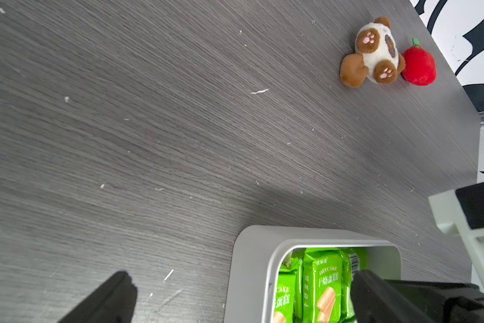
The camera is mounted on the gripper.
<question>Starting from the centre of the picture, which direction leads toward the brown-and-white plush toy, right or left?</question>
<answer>right</answer>
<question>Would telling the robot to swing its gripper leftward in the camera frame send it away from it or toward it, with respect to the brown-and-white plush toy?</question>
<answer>away from it</answer>
